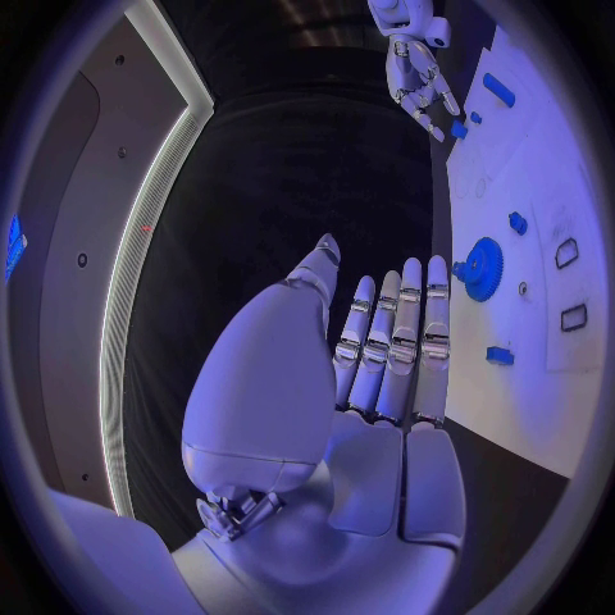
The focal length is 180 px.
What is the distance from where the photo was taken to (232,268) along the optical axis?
0.644 meters

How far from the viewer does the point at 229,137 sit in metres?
0.774

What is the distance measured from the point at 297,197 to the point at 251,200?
0.681 ft

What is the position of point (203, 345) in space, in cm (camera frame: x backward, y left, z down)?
(-63.5, 44.4, 12.6)

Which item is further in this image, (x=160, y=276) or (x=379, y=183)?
(x=160, y=276)

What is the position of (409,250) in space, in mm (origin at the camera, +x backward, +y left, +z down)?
(-523, -336, -155)

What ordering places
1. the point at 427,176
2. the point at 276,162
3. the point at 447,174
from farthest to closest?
the point at 276,162, the point at 427,176, the point at 447,174

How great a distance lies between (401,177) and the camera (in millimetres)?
560

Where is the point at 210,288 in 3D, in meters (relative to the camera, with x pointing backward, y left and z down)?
(-0.654, 0.414, -0.062)

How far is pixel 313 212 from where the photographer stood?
60.7 cm

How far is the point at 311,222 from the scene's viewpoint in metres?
0.603

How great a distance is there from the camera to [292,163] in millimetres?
658

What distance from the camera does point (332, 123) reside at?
0.660 metres

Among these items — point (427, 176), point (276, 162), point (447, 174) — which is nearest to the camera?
point (447, 174)

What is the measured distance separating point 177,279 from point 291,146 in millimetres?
745

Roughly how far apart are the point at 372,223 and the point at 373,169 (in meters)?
0.210

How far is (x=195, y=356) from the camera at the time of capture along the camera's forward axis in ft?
2.091

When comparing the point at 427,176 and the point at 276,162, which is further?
the point at 276,162

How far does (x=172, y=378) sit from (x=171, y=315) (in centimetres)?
24.4

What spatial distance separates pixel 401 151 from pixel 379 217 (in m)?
0.322

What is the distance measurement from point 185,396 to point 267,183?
0.848m

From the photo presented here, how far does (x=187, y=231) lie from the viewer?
0.722m
